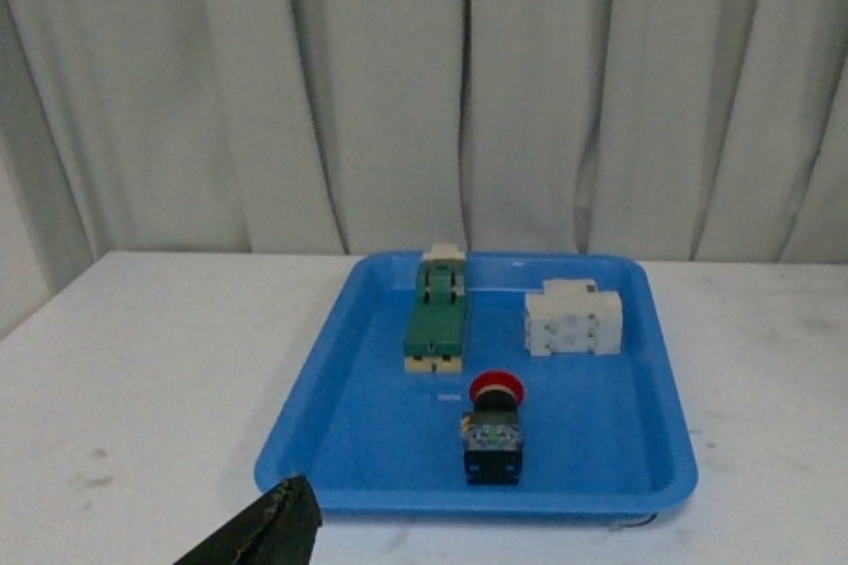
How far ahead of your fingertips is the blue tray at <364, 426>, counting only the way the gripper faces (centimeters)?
33.9

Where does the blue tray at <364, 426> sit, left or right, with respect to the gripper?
left

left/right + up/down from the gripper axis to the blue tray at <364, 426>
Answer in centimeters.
left: 12.8, then down: 24.8

